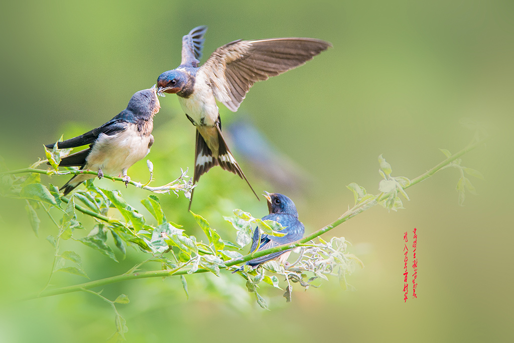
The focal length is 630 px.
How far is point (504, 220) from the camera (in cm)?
96.6
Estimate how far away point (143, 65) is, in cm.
85.9
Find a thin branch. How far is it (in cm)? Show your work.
Pixel: (263, 252)
Opposite edges: (22, 299), (486, 141)
Size in the image = sqrt((486 - 22)^2 + (299 - 141)^2) = 490 px
Actual size ≈ 52.0 cm
Distance = focal length * actual size / size in the image = 630 * 52.0 / 490 = 66.9 cm
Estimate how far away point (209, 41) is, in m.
0.880
